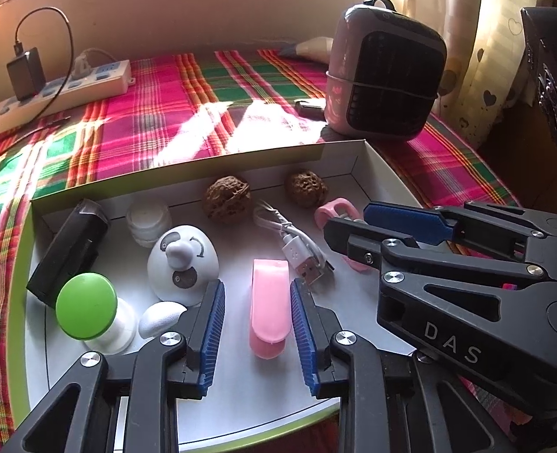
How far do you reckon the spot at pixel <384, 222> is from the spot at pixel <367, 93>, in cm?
12.5 cm.
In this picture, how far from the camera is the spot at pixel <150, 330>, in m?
0.103 m.
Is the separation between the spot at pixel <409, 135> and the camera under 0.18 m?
No.
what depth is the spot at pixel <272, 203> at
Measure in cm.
18.1 cm.
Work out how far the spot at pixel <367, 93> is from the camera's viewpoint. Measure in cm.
20.6 cm.
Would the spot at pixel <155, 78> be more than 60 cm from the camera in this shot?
No.
